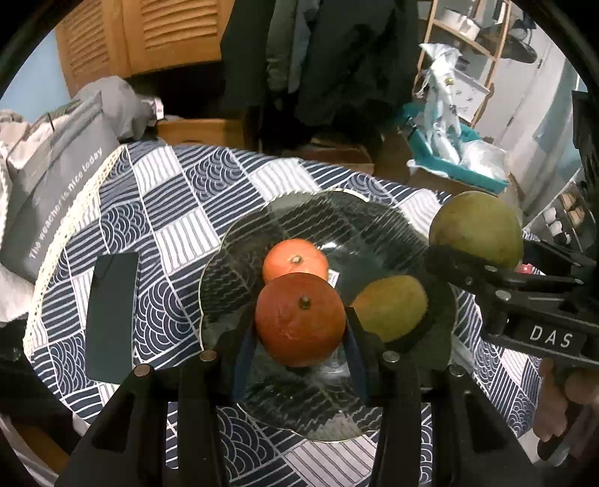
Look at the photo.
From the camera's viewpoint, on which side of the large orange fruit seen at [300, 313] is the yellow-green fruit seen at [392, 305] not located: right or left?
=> left
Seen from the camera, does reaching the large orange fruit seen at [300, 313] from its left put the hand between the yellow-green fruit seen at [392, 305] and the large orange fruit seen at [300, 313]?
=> no
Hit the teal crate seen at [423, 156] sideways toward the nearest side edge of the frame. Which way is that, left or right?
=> right
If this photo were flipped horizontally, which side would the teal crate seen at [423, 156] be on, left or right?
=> left
